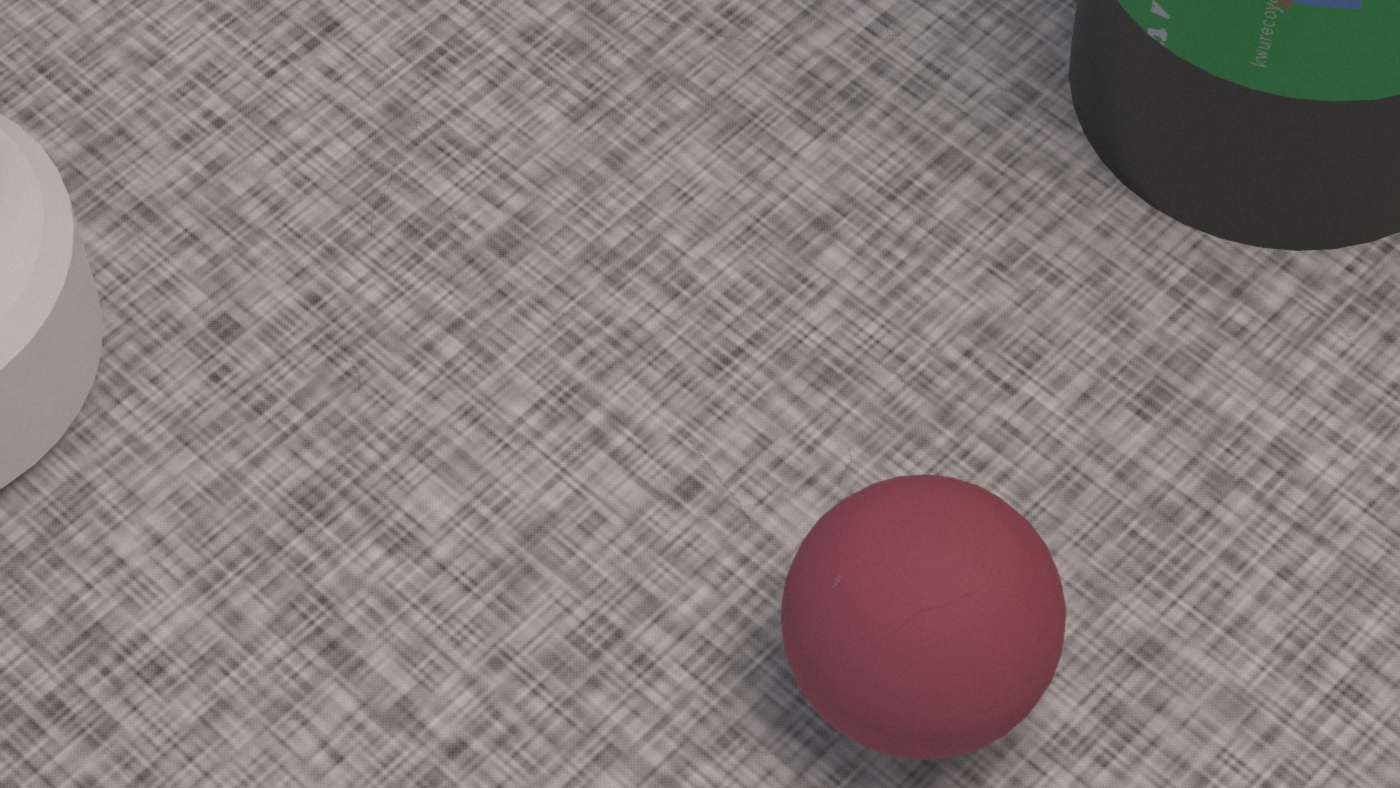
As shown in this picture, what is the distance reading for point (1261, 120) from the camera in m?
0.502

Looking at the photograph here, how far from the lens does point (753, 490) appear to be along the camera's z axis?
502 millimetres

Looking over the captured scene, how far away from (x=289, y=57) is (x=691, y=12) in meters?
0.073

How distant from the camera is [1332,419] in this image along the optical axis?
508 millimetres

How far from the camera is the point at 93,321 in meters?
0.508

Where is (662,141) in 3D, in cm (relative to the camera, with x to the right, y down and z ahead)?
(-0.7, -4.5, 54.3)

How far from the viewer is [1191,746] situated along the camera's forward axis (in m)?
0.474

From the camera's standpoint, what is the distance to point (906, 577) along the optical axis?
1.454 ft

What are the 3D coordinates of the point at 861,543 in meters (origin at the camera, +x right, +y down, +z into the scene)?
(0.024, 0.022, 0.448)

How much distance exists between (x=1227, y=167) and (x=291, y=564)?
168 millimetres

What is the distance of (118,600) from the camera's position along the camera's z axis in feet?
1.613

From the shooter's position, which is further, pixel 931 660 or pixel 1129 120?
pixel 1129 120

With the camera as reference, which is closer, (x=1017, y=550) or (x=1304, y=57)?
(x=1017, y=550)

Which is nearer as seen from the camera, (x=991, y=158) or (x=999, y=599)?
(x=999, y=599)

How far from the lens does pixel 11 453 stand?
49.5 cm

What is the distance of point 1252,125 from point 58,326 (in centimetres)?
19.6

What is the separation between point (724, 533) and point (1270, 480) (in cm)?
9.0
